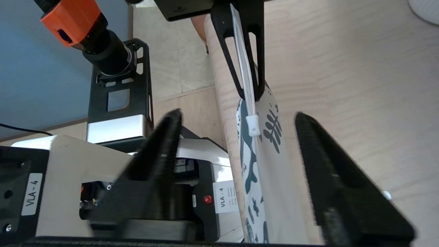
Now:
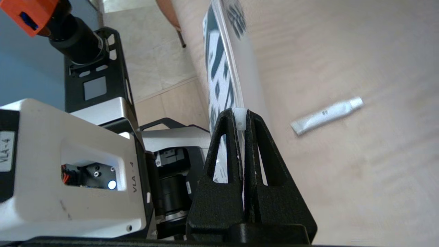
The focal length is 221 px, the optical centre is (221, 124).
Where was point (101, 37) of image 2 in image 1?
[131, 50]
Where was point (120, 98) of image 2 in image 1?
[141, 115]
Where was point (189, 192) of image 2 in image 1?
[194, 206]
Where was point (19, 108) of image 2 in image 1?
[49, 147]
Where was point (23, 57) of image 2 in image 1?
[55, 51]
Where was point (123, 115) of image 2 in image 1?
[142, 133]
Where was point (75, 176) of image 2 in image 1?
[90, 188]
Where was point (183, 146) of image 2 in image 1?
[195, 158]
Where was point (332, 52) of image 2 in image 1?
[365, 131]
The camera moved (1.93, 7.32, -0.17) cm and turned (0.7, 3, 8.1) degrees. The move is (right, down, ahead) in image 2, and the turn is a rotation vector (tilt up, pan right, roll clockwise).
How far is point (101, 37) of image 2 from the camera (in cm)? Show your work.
Match in image 1: (131, 50)
Lens distortion: small
With the camera's turn undone = (131, 50) rotated by (-0.7, -3, -8.1) degrees = (108, 66)
Shift in y = 66 - 37 = 29 px
Pixels from centre = 66 - 124 = -58 px
Depth = (focal length * move down - pixels from centre * move ahead) / shift = (221 * 7.32 - (-58) * (-0.17)) / 29 = (1617.72 - 9.86) / 29 = 1607.86 / 29 = 55.4 cm
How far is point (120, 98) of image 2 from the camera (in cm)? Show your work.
Match in image 1: (141, 115)
Lens distortion: small
With the camera's turn undone = (141, 115) rotated by (-0.7, -3, -8.1) degrees = (127, 130)
Shift in y = 130 - 98 = 32 px
Pixels from centre = 130 - 124 = 6 px
Depth = (focal length * move down - pixels from centre * move ahead) / shift = (221 * 7.32 - 6 * (-0.17)) / 32 = (1617.72 - (-1.02)) / 32 = 1618.74 / 32 = 50.6 cm
